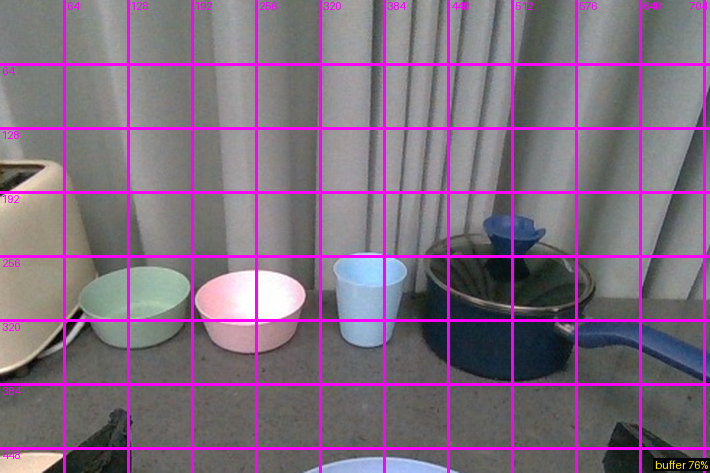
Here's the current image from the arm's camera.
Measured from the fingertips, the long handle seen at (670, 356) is 44.4 cm away.
